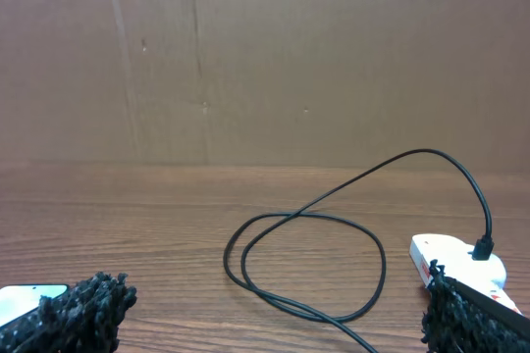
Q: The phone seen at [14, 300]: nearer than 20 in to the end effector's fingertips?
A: yep
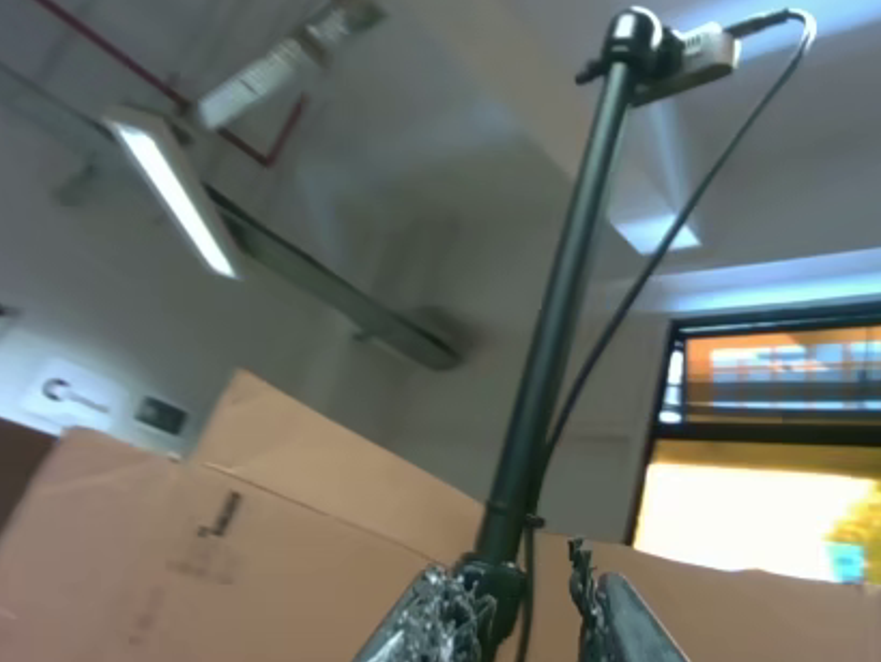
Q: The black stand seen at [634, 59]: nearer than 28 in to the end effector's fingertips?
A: yep
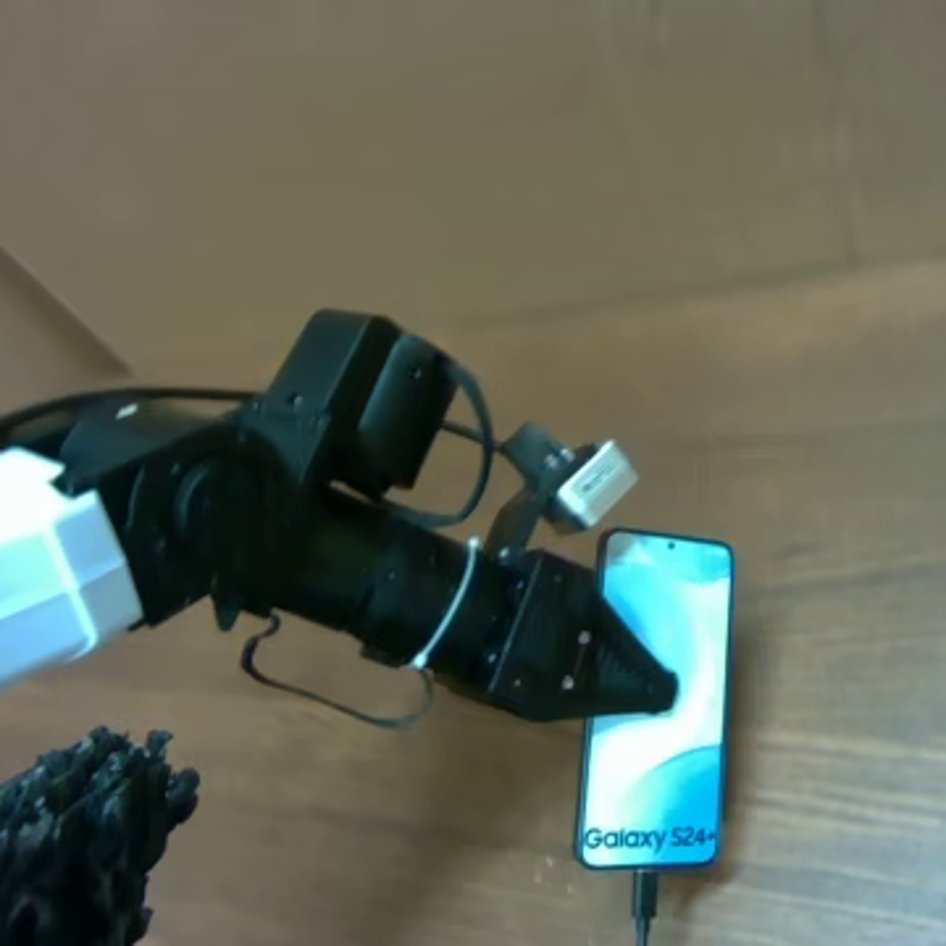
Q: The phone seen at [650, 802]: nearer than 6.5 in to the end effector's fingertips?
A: nope
